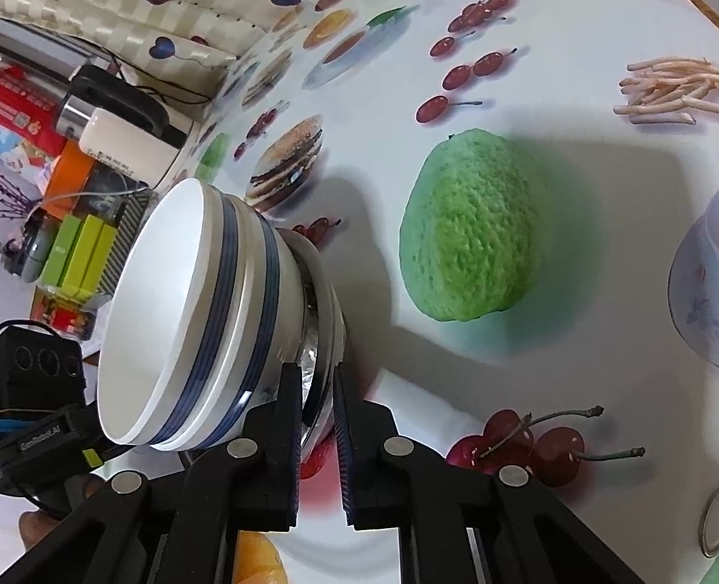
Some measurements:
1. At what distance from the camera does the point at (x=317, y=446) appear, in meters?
Approx. 0.162 meters
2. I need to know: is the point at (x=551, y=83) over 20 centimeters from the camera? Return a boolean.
False
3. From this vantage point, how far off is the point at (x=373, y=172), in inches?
Approx. 7.9 inches
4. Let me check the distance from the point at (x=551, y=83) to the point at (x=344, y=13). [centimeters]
Approx. 30.5 centimeters
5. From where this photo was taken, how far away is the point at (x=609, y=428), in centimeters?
Approx. 8.9 centimeters
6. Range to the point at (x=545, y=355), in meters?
Approx. 0.112 meters
